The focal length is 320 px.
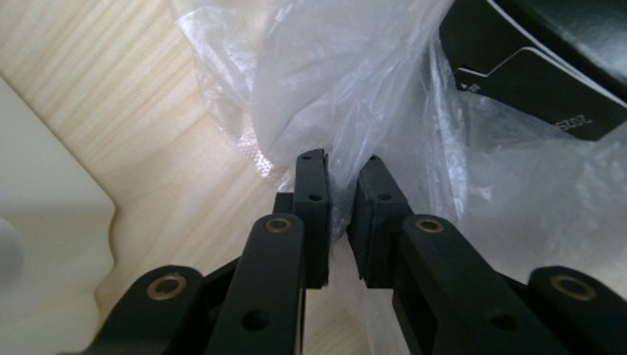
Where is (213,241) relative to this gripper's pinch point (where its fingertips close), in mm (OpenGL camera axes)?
(-46, -16, -4)

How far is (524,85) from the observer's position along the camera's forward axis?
0.318ft

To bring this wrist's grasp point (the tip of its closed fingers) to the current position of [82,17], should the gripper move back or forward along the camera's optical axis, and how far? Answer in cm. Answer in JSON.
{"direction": "forward", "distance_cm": 1.9}

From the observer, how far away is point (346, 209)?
0.096m

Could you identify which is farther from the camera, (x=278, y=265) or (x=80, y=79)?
(x=80, y=79)

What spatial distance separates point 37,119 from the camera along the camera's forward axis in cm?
12.6

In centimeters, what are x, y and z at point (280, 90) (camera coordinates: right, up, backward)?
(-1.1, 2.9, -10.6)

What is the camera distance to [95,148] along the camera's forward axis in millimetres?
127

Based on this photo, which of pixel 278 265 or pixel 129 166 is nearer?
pixel 278 265

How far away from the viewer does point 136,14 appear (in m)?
0.129

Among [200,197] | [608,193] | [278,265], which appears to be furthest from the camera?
[200,197]

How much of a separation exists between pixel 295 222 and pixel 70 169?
0.094 meters

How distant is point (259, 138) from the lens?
10.8cm

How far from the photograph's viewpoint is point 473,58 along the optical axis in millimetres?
96

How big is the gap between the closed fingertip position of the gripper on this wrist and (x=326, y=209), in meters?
0.036

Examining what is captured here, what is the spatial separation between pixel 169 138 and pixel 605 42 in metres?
0.136

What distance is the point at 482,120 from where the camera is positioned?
0.319 feet

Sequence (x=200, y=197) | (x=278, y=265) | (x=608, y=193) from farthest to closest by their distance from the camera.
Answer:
(x=200, y=197)
(x=608, y=193)
(x=278, y=265)

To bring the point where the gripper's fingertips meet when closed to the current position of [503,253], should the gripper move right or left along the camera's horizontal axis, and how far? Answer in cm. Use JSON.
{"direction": "right", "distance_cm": 4.7}

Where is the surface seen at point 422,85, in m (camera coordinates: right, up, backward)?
(0.034, 0.029, -0.100)

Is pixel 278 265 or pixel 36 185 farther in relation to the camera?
pixel 36 185

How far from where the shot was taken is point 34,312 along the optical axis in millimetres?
91

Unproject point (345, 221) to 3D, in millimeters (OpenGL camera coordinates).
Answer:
(9, -13, -96)

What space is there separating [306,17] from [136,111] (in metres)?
0.075

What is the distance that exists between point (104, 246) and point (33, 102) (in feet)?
0.232

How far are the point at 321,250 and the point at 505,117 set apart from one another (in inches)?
2.69

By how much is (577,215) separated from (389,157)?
55 millimetres
